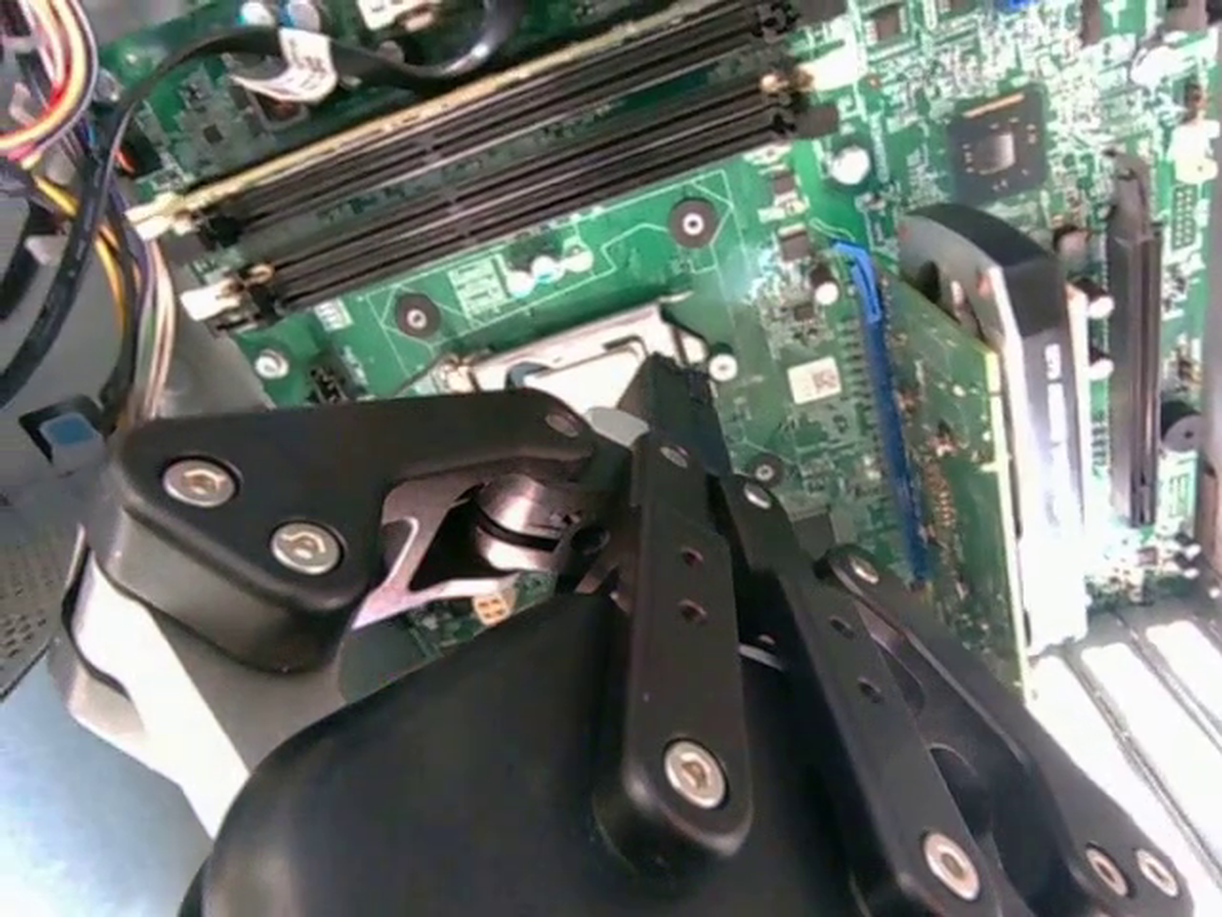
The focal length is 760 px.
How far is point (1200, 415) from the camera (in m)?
0.200
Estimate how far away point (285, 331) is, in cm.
20.2
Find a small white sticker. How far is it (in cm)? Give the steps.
Position in the image: (812, 381)
Edge pixels: (791, 386), (839, 374)
Size in pixels = √((839 - 791)² + (386 - 374)²) = 49 px
True size ≈ 1.3 cm
Depth = focal length × true size / size in pixels = 760 × 1.3 / 49 = 20.2 cm
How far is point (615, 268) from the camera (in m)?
0.192
